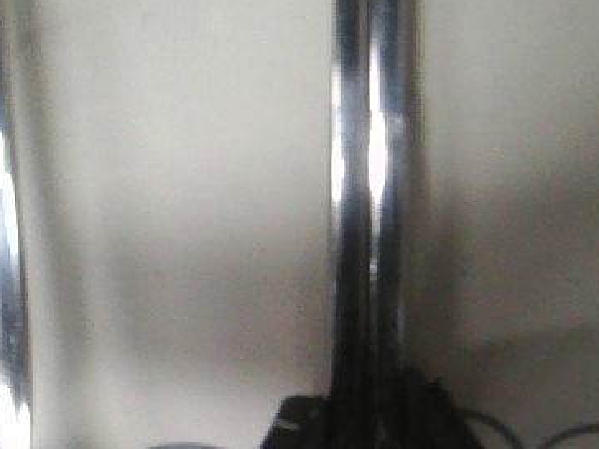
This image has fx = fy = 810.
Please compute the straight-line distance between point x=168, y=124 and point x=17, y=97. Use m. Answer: 0.02 m
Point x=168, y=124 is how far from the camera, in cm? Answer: 12 cm
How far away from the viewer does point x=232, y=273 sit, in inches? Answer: 5 in
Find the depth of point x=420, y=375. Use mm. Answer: 117 mm
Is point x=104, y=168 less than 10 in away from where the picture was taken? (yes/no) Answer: Yes
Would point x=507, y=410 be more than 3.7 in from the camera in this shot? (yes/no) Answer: Yes
